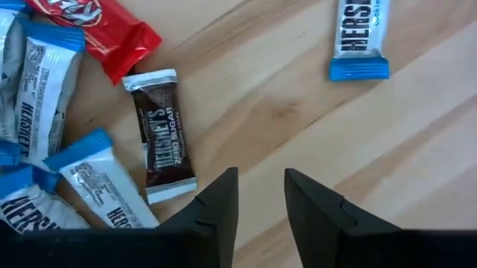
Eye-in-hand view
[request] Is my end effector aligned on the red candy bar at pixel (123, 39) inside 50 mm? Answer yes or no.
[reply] No
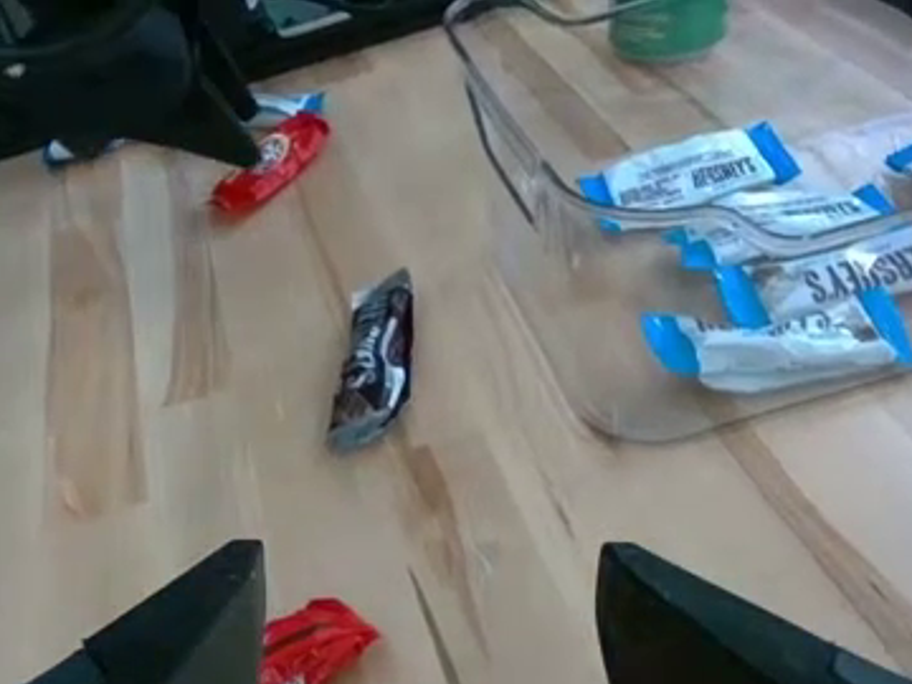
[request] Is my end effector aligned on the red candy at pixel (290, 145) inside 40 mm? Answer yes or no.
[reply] No
